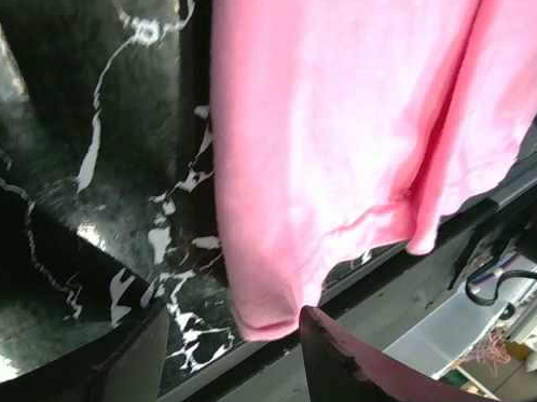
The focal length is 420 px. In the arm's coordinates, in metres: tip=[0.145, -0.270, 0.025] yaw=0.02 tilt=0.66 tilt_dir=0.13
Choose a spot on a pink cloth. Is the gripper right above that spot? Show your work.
Pink cloth: pixel (366, 113)
Going straight down, the gripper lands at: (231, 314)
Gap right in the image ≈ 0.066 m
Gap up in the image ≈ 0.053 m
Image right, in the arm's axes = (cos(yaw), sin(yaw)) = (cos(0.02), sin(0.02)) = (1.000, 0.020)
Image up, in the arm's axes = (-sin(yaw), cos(yaw)) = (-0.020, 1.000)
Move = gap right × image right + gap up × image up = 0.066 × (1.000, 0.020) + 0.053 × (-0.020, 1.000) = (0.065, 0.054) m
Goal = tip + move = (0.145, -0.270) + (0.065, 0.054) = (0.210, -0.216) m
Length of the move = √(0.065² + 0.054²) = 0.085 m
Lined up (within 0.02 m)? 0.085 ≥ 0.02, so no
